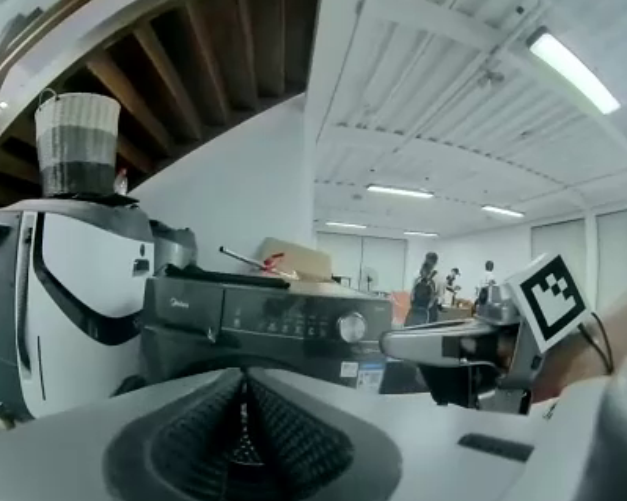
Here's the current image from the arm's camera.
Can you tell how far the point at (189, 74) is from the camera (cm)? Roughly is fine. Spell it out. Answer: One hundred nineteen centimetres
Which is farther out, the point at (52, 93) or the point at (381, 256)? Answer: The point at (381, 256)
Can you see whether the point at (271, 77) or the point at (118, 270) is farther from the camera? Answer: The point at (271, 77)
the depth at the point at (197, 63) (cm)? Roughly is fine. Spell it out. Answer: One hundred twelve centimetres
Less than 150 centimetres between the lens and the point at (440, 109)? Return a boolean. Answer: False
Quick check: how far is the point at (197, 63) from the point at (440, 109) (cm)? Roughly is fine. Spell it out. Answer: Two hundred forty-seven centimetres
